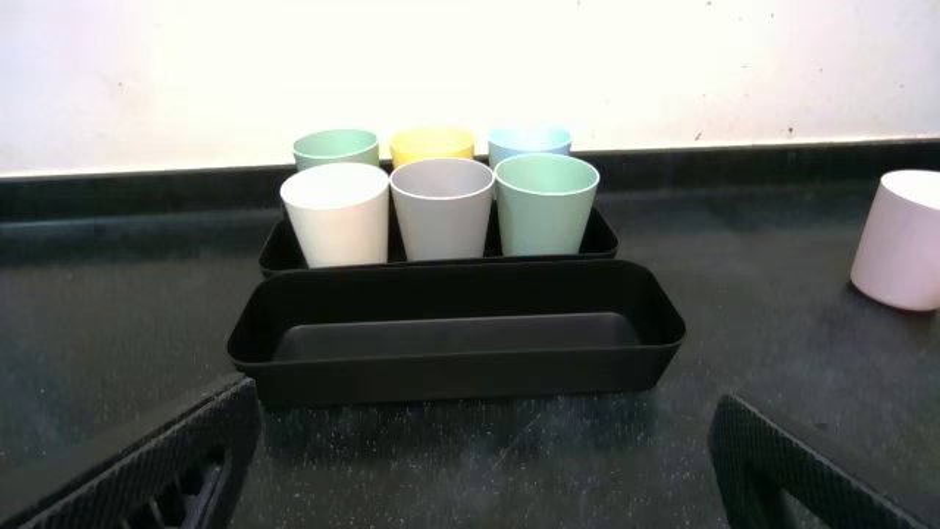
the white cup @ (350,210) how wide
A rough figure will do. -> 69 mm.
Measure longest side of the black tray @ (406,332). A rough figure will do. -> 271 mm.
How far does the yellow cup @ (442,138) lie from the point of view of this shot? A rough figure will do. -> 474 mm.
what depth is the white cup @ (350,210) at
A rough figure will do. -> 326 mm.
